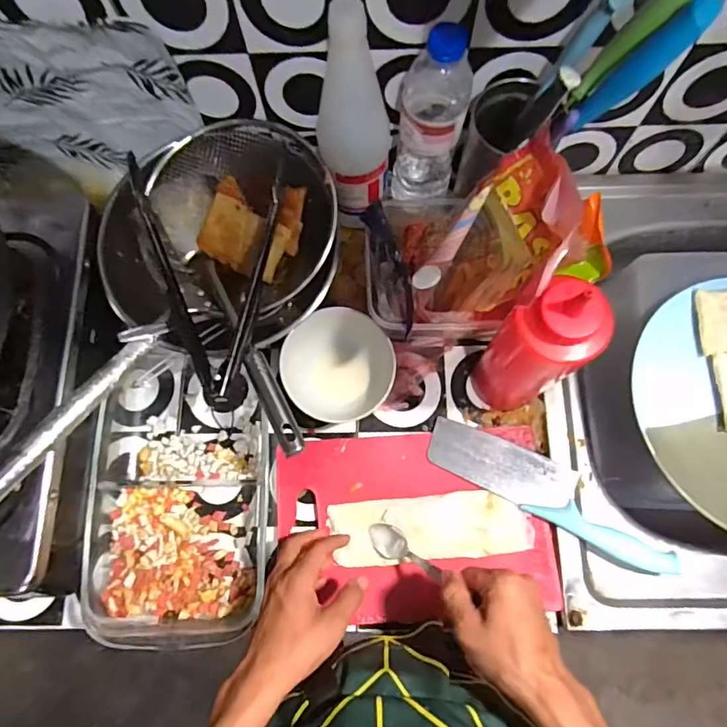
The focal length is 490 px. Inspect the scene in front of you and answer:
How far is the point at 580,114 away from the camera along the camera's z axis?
1.340ft

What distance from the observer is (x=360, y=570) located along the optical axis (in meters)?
0.508

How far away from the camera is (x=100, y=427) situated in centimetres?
51.2

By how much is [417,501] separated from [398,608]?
10.5 centimetres

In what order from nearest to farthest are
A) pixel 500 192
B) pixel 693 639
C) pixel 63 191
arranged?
pixel 500 192 → pixel 63 191 → pixel 693 639

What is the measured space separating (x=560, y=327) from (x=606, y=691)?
122.9 centimetres

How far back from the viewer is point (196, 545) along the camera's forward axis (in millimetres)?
517

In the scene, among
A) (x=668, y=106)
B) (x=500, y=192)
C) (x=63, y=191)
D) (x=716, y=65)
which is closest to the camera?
(x=500, y=192)

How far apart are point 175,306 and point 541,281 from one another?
331 mm

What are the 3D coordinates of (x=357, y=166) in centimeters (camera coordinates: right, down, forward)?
(-0.6, -19.7, 49.4)

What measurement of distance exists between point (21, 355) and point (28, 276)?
76 millimetres

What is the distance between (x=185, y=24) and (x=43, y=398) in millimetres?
355

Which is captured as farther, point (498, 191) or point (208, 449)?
point (208, 449)

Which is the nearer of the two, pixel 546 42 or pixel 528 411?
pixel 546 42

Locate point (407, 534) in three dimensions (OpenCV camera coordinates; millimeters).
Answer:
(45, 176, 509)

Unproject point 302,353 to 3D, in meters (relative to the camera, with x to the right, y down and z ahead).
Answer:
(-0.067, -0.011, 0.544)

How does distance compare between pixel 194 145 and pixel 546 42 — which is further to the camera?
pixel 194 145

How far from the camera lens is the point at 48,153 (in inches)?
22.35

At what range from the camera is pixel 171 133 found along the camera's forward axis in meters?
0.546

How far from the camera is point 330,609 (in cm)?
40.9

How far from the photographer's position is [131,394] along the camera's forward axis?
1.845 feet

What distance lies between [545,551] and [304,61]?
529mm

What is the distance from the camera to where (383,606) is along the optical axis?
1.621 feet
